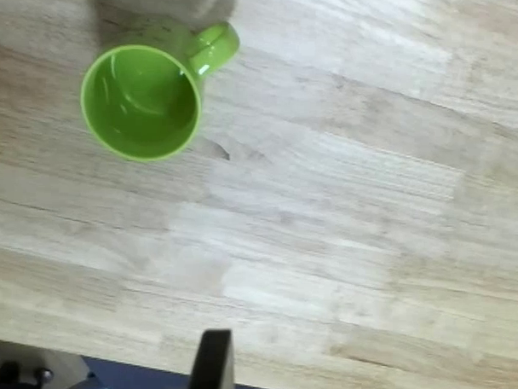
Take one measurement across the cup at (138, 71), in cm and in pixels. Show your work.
Physical size ~ 9.2 cm
Edge pixels: (103, 53), (201, 103)
Size in the image = sqrt((201 - 103)**2 + (103 - 53)**2) = 110 px
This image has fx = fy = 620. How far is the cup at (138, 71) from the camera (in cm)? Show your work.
Distance from the camera = focal length * physical size / size in the image = 620 * 9.2 / 110 = 51.9 cm
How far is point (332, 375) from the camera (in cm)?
74.5
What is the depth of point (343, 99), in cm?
55.1
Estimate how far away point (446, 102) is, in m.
0.557
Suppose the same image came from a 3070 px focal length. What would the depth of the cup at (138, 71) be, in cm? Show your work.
Distance from the camera = focal length * physical size / size in the image = 3070 * 9.2 / 110 = 256.8 cm
